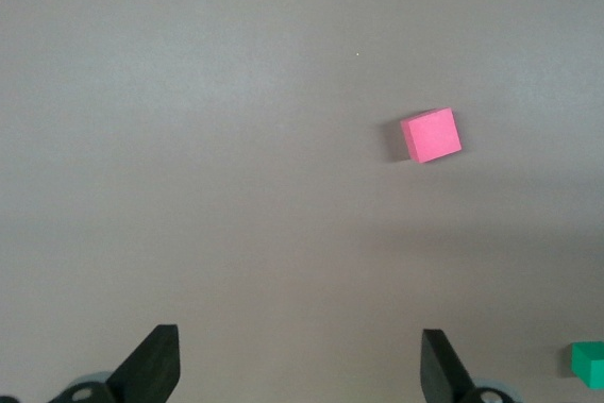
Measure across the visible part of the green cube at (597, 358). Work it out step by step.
True size ≈ 7.2 cm
Edge pixels: (597, 341), (597, 388)
Size in pixels = 388 - 341 = 47 px
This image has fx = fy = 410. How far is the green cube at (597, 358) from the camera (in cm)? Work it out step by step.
Distance = focal length · true size / size in pixels = 410 · 7.2 / 47 = 62.8 cm
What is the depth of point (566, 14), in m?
0.575
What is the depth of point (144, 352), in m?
0.128
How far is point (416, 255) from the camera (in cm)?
64.4
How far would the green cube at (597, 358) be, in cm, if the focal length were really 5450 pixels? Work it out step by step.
Distance = focal length · true size / size in pixels = 5450 · 7.2 / 47 = 834.9 cm
